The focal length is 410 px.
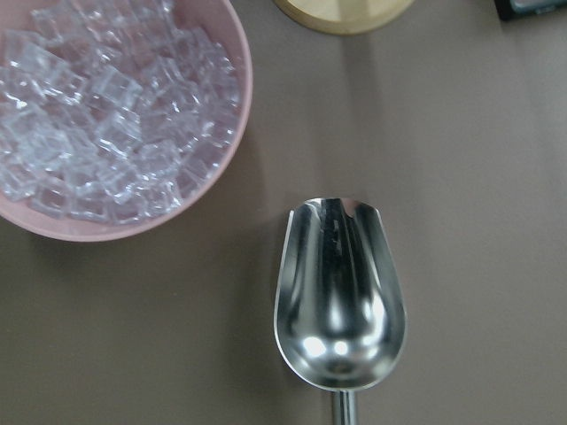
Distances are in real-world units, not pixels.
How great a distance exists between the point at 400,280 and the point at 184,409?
228 mm

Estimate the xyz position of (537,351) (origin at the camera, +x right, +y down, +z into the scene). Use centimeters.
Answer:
(22.8, 12.7, 36.9)

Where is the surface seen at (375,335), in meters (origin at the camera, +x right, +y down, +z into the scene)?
(0.075, 0.103, 0.339)

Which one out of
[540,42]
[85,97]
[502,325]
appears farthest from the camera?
[540,42]

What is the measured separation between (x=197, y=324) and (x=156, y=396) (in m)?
0.07

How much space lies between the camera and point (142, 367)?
14.64 inches

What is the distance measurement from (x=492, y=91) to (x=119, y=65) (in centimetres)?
34.5

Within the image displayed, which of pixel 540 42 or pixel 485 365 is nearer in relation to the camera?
pixel 485 365

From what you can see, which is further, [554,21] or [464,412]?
[554,21]

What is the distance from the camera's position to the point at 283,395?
0.37 metres

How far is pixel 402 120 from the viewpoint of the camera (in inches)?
15.37

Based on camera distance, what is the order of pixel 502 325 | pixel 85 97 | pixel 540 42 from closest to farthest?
pixel 85 97 < pixel 502 325 < pixel 540 42

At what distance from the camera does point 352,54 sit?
0.40 m

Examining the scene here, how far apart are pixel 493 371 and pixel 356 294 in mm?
149

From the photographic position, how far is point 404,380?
0.37 m

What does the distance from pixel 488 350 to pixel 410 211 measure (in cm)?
14.3

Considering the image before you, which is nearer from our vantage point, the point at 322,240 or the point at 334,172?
the point at 322,240

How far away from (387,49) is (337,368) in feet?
0.98

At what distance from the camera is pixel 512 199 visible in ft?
1.26

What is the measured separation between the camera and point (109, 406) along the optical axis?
0.37 m

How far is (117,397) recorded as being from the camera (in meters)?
0.37

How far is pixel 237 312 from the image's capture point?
1.231 ft

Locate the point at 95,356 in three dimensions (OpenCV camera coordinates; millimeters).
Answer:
(-172, 132, 372)
